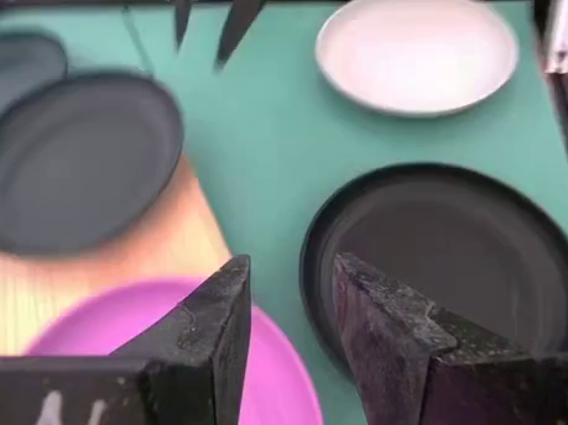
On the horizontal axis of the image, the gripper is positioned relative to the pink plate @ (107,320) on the right.
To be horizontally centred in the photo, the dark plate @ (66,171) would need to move right.
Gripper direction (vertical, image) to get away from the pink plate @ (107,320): up.
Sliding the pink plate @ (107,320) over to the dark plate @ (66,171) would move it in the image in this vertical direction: up.
